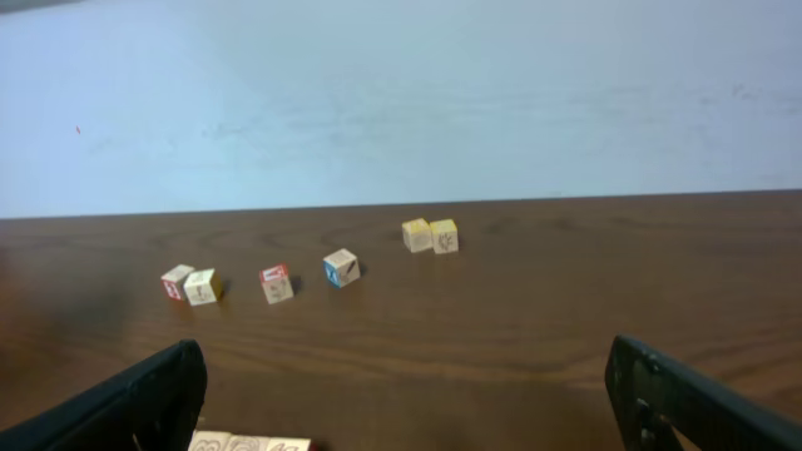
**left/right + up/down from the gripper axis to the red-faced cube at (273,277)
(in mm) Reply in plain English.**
Shift 140 mm to the left and 172 mm down.

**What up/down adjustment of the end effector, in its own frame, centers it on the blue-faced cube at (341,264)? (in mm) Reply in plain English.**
Go 161 mm down.

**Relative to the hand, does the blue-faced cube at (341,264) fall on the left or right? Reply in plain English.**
From what I can see, left.

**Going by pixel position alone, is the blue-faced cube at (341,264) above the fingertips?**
Yes.

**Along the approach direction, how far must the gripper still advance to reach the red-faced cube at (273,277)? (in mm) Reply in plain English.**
316 mm ahead.

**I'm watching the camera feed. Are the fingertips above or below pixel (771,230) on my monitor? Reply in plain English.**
In the image, the fingertips are below pixel (771,230).

